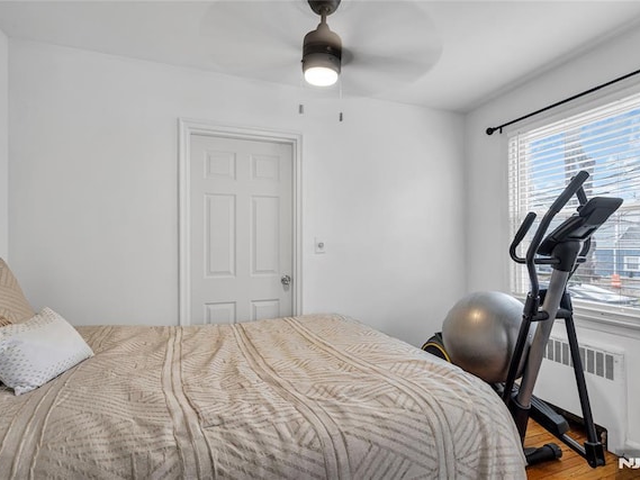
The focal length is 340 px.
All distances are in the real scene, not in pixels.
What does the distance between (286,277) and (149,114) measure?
157cm

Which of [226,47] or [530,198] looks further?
[530,198]

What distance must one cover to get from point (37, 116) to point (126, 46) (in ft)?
2.36

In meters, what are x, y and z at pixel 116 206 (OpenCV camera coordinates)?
(-1.39, -0.23, 2.37)

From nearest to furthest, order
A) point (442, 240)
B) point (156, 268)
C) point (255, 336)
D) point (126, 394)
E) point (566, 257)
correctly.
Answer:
point (126, 394) < point (566, 257) < point (255, 336) < point (156, 268) < point (442, 240)

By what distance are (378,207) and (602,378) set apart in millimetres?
1960

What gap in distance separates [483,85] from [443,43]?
82cm

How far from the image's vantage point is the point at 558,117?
2.47 m

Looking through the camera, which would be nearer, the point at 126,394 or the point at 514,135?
the point at 126,394

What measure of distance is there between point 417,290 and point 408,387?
2009 mm

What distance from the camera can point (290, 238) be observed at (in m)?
2.85

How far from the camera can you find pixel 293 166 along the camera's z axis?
2.83 meters

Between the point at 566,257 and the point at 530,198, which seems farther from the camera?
the point at 530,198

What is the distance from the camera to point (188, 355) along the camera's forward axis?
173 cm

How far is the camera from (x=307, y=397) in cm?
126

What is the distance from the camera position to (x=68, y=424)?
1.05 metres

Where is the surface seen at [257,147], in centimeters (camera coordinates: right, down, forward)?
(-51, -74, 276)

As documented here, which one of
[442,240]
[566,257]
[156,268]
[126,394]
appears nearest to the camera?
[126,394]

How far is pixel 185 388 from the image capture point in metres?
1.33

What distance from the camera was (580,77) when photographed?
7.57 feet

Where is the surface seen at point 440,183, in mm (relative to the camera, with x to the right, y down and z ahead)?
(1181, -550, 3314)

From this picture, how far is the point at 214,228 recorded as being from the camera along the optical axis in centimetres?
265

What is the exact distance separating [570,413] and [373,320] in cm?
151
